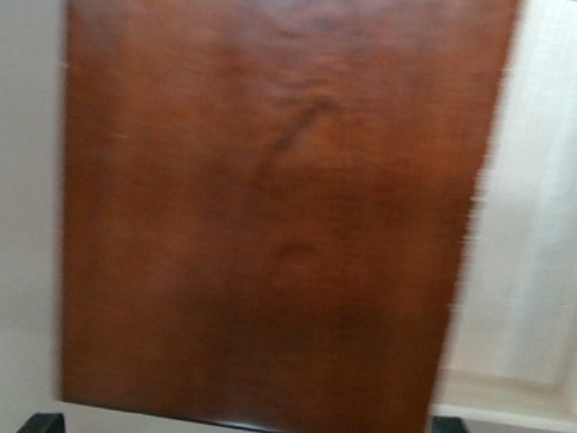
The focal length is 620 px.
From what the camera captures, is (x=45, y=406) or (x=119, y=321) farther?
(x=45, y=406)

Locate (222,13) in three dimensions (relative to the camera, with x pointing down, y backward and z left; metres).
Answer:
(-0.113, -0.342, 0.037)

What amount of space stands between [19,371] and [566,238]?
1.839 ft

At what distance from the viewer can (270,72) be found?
0.351m

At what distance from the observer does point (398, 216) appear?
0.372 m

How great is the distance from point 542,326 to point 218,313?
262mm

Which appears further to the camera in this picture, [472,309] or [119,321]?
[472,309]

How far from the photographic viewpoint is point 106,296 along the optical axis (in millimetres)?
402

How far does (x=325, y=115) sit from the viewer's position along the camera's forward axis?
0.356 m

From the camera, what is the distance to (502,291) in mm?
481

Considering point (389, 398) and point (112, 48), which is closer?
point (112, 48)

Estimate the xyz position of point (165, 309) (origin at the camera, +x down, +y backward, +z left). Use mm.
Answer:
(60, -402, 79)

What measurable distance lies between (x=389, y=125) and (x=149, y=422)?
0.474 m

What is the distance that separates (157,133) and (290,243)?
0.341 feet

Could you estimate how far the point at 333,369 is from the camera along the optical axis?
40.8 centimetres

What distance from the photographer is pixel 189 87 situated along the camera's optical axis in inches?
14.02

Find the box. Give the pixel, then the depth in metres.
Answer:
(285, 143), 0.363 metres

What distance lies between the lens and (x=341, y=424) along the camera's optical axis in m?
0.421
